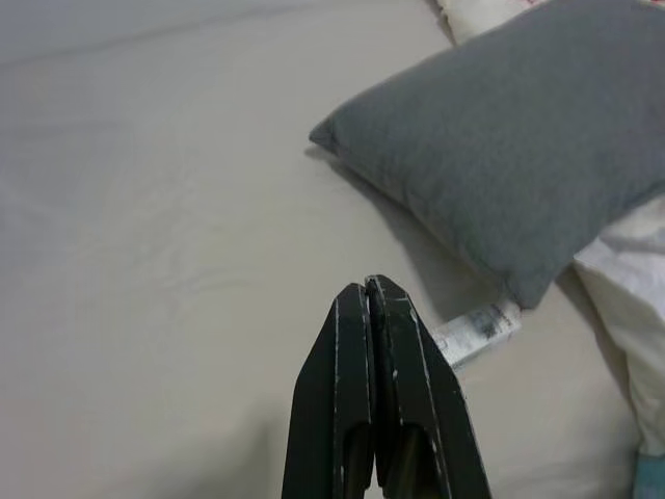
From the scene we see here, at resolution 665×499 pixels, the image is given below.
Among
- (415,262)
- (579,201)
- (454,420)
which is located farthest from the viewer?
(415,262)

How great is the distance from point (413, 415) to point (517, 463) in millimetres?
302

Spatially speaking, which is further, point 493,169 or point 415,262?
point 415,262

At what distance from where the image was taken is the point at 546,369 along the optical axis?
13.52 inches

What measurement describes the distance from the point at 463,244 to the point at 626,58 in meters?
0.248

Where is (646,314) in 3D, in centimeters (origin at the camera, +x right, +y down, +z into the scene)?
(23.0, 4.6, 31.4)

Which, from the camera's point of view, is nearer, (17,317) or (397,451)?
(397,451)

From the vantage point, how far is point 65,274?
0.453 metres

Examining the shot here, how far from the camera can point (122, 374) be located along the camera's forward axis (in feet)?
1.227

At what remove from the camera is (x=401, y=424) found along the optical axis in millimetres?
65

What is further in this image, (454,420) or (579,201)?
(579,201)

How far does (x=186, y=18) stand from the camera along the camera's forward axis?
2.649ft

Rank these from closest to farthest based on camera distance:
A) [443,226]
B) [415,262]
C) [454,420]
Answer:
[454,420] < [443,226] < [415,262]

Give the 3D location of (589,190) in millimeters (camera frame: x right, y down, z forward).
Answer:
(180, -43, 300)

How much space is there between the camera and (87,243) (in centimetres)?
47.7

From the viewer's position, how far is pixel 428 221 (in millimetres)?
361

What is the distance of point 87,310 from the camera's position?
1.381ft

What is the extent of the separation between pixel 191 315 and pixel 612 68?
17.36 inches

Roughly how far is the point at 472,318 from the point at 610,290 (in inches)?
4.50

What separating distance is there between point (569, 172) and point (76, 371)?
1.445 ft

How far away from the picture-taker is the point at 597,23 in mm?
426

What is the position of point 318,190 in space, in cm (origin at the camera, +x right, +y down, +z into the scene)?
(-2.0, -6.8, 47.8)

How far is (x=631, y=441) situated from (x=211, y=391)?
1.065ft
